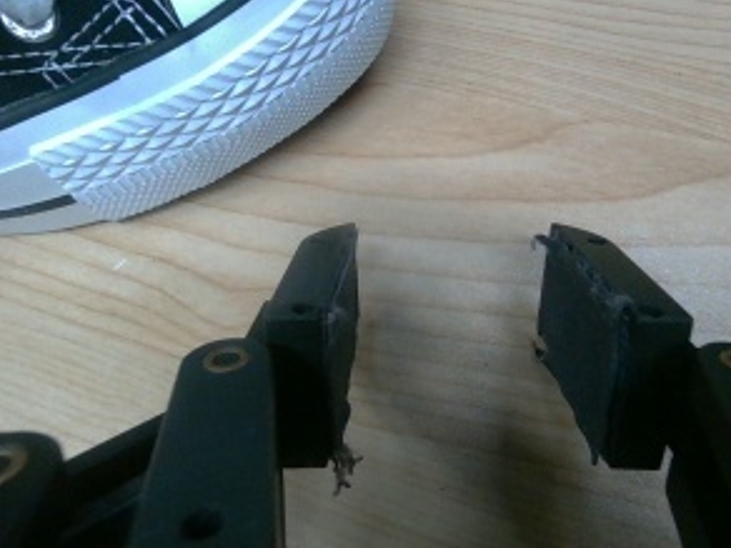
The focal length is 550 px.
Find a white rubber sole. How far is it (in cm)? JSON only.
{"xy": [148, 138], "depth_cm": 10.9}
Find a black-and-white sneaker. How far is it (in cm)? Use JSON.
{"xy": [91, 73], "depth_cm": 10.3}
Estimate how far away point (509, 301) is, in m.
0.12
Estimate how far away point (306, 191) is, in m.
0.13
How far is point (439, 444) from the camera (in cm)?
10.2
